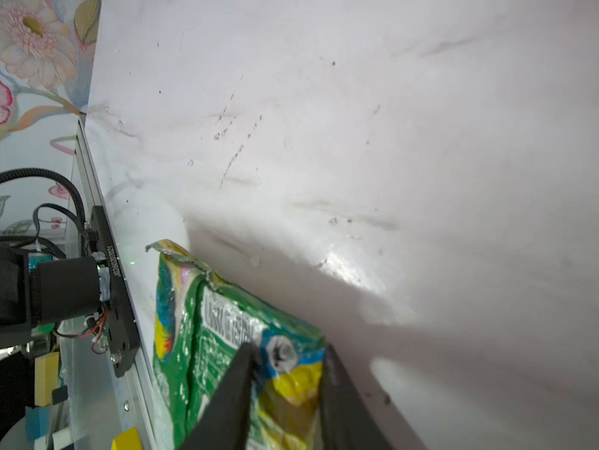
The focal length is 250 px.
Quick one: depth of pixel (120, 261) in centimeters? Leave out the unit. Answer: 27.6
Depth reading at the green snack packet at (206, 342) in centimeters? Leave out the unit. Answer: 9.9
distance from camera to pixel (189, 78) in centimeters? Leave out the unit. Answer: 16.5
What distance is pixel (200, 49) from the camera at in centimeters? Leave out the unit. Answer: 15.6
Give me the range from the camera to pixel (273, 372). Use centimeters. Leave out the unit. Answer: 7.9
Need depth of pixel (300, 81) from the camera. Use centimeters. Leave out the unit. Answer: 10.6
If I'm looking through this camera, how far away is pixel (294, 52) in centimeters? Leave out the unit. Answer: 10.7
